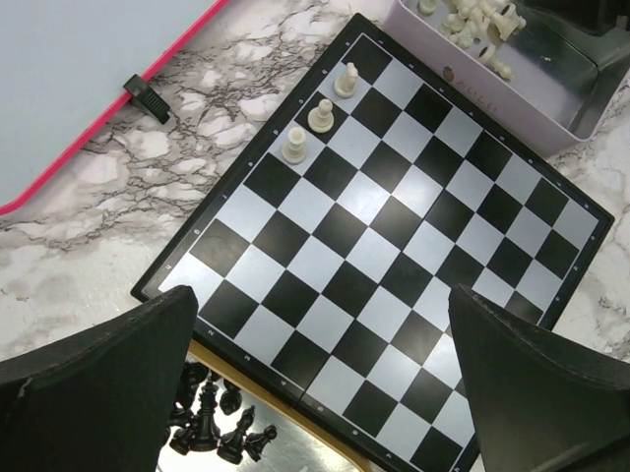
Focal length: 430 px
Distance, the surface at column 202, row 181 to the surface at column 235, row 272?
A) 0.08 meters B) 0.04 meters C) 0.02 meters D) 0.17 meters
Answer: A)
I'm checking: the surface at column 235, row 272 further than 0.2 meters from the camera?
A) No B) Yes
Answer: B)
Let me know the depth of the surface at column 377, row 389.
A) 0.32 meters B) 0.18 meters
Answer: A)
Range to the surface at column 468, row 210?
A) 0.19 meters B) 0.34 meters
Answer: B)
Based on this photo, what's the distance between the surface at column 249, row 279 and the surface at column 377, row 389?
A) 0.06 meters B) 0.13 meters C) 0.24 meters D) 0.47 meters
Answer: B)
Please estimate how far the surface at column 129, row 384 lies from the surface at column 73, row 352.
A) 0.04 meters B) 0.02 meters C) 0.07 meters
Answer: B)
What is the depth value of the surface at column 249, row 279?
A) 0.21 meters B) 0.31 meters
Answer: B)
please estimate depth for the surface at column 202, row 181
A) 0.12 meters B) 0.33 meters C) 0.20 meters D) 0.55 meters
Answer: B)
